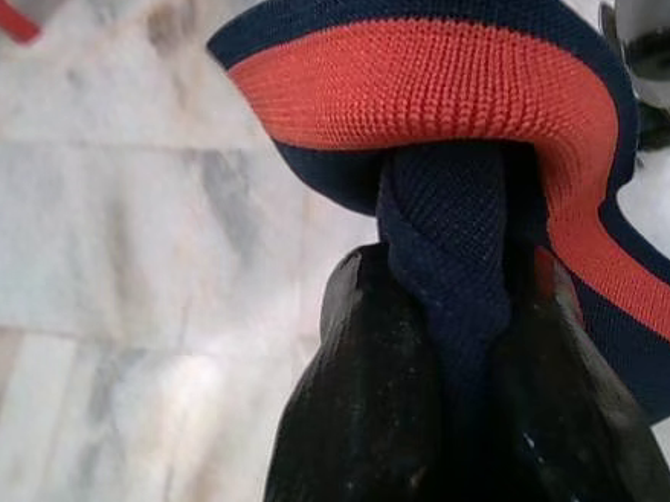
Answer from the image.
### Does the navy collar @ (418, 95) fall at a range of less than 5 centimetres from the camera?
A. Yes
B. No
B. No

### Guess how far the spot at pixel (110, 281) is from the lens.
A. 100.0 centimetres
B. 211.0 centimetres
A. 100.0 centimetres

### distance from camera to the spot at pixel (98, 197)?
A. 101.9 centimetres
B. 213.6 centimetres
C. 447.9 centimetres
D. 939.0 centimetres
A. 101.9 centimetres

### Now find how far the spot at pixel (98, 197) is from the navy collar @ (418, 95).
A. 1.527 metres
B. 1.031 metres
B. 1.031 metres

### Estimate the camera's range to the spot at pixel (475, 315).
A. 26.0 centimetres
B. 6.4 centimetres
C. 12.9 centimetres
B. 6.4 centimetres

